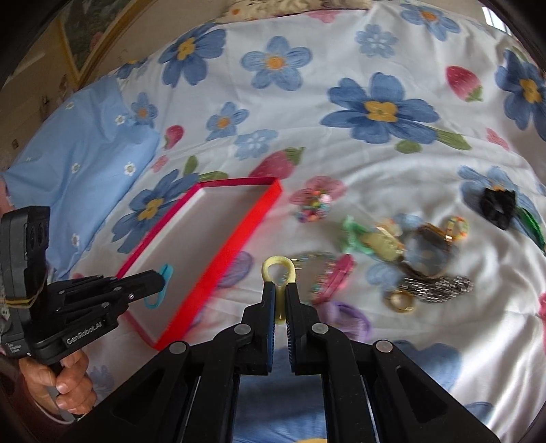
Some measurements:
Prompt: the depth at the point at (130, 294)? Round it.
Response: 14 cm

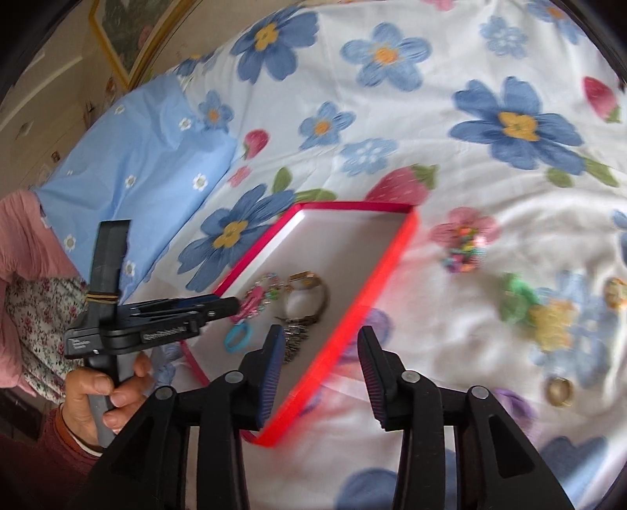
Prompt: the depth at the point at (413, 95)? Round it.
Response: 37 cm

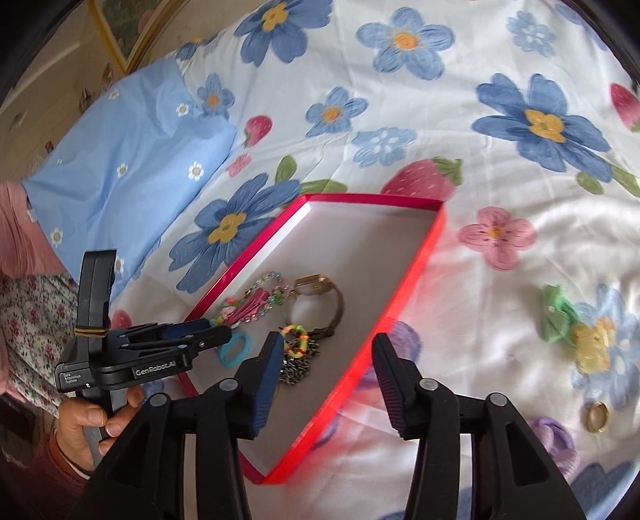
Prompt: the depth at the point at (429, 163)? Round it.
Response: 30 cm

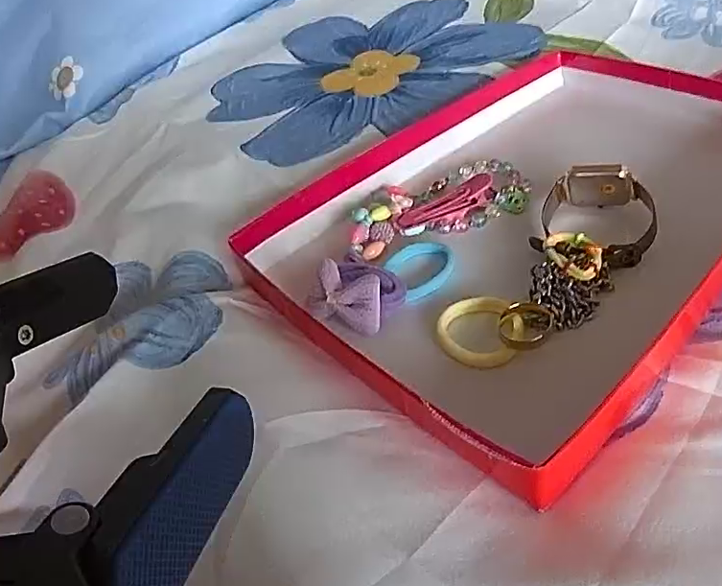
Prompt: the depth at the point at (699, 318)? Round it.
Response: 21 cm

